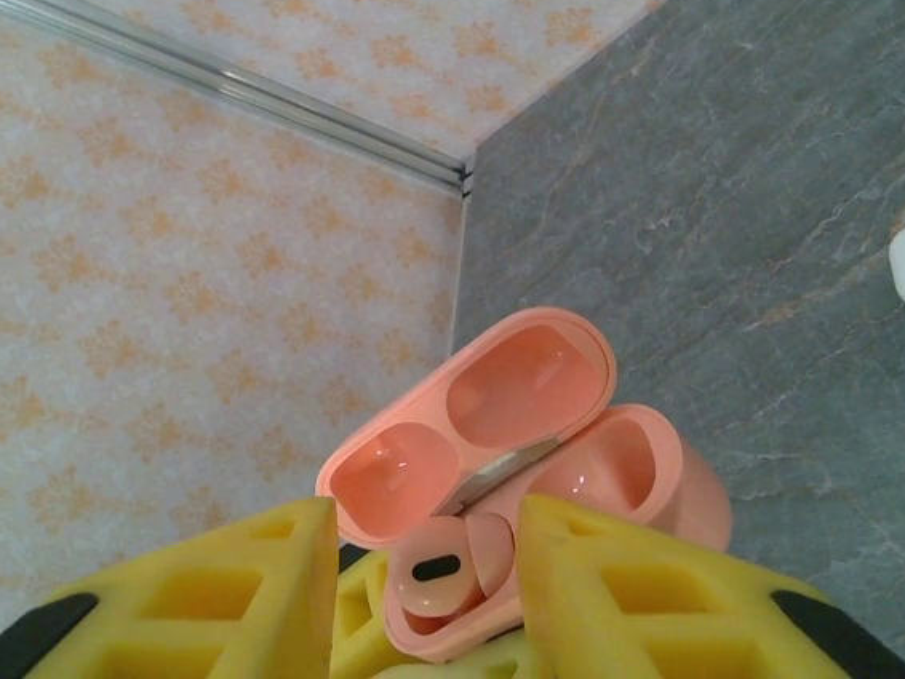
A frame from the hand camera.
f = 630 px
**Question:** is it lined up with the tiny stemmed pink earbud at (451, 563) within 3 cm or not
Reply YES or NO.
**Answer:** YES.

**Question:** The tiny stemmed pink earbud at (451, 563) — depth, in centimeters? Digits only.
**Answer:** 10.3

